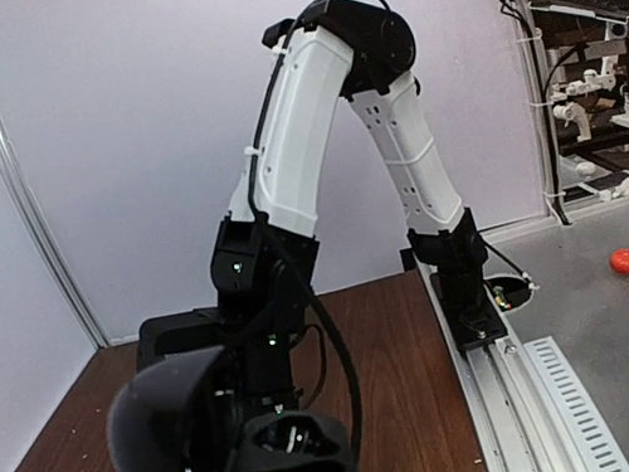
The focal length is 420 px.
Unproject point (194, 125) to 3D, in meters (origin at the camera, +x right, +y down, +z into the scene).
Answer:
(-0.213, -0.201, 0.721)

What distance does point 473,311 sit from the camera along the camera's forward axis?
1.794ft

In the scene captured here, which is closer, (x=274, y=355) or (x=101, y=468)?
(x=274, y=355)

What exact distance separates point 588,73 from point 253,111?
0.949 metres

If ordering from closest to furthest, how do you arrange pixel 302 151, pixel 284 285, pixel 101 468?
pixel 284 285, pixel 302 151, pixel 101 468

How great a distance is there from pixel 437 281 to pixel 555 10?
18.94 inches

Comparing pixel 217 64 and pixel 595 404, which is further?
pixel 217 64

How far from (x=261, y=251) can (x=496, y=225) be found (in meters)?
0.597

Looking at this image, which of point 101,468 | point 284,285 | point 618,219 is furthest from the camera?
point 618,219

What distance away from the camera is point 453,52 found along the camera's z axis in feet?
2.131

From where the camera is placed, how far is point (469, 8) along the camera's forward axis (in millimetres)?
618

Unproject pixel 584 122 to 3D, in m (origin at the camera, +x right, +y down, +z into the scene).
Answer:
(0.779, -0.340, 1.032)

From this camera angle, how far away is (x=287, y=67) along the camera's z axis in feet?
1.105

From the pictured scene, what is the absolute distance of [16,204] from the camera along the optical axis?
2.502ft

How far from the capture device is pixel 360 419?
45.4 cm

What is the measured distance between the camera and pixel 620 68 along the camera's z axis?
950mm

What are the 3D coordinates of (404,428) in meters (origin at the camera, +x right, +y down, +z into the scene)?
(0.101, 0.209, 0.423)

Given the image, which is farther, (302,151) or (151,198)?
(151,198)

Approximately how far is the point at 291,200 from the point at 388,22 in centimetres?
19.5

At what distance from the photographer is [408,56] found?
1.230 feet

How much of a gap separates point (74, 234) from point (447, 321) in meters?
0.759

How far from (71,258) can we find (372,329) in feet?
2.222

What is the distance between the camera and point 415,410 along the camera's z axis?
0.442 m
